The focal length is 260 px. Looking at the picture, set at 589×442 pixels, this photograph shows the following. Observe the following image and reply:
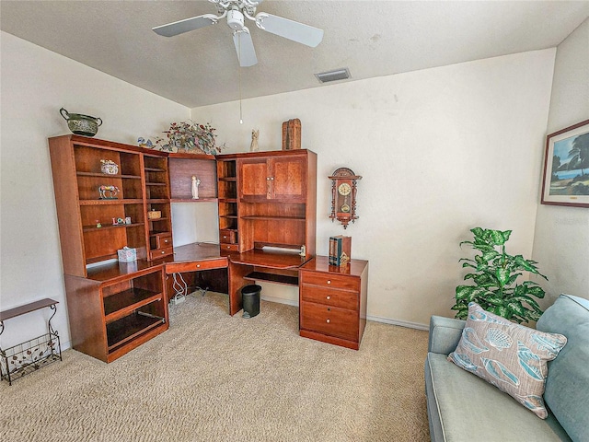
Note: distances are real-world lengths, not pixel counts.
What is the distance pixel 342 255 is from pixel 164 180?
2267mm

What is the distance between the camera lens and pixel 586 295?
1.72 metres

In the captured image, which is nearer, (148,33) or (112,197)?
(148,33)

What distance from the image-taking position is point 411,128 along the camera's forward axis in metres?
2.67

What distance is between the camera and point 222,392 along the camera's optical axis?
1968mm

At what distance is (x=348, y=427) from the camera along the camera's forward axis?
5.51 feet

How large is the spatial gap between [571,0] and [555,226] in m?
1.54

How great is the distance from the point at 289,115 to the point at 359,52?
1.12 m

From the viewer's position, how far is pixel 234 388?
2.02 meters

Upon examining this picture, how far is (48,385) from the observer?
6.66 feet

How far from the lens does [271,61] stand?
95.7 inches

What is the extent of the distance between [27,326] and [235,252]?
1936mm

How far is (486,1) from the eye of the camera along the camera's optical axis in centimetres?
165

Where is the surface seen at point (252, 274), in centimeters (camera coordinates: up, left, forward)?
(-69, 54, 332)

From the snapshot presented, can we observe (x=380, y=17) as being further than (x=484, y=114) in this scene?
No

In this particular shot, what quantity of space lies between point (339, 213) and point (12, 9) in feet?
10.0

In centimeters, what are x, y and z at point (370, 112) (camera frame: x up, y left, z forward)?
(118, -83, 280)

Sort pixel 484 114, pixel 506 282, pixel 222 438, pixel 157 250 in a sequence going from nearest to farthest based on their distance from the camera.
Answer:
pixel 222 438, pixel 506 282, pixel 484 114, pixel 157 250

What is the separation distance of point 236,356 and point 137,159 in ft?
7.35

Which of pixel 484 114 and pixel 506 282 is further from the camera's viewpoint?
pixel 484 114

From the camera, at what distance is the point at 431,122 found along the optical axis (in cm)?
260

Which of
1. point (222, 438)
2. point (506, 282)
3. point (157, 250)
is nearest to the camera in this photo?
point (222, 438)

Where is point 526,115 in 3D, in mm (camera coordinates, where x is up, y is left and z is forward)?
(938, -2069, 2293)
